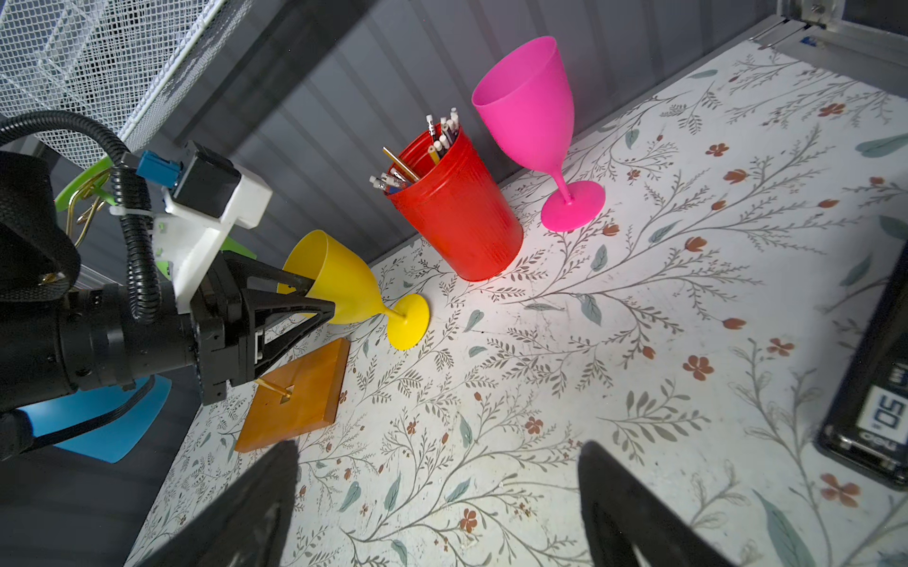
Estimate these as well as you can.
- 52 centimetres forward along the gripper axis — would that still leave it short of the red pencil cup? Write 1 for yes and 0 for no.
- 0
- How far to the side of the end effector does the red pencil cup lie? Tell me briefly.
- Probably 1.9 centimetres right.
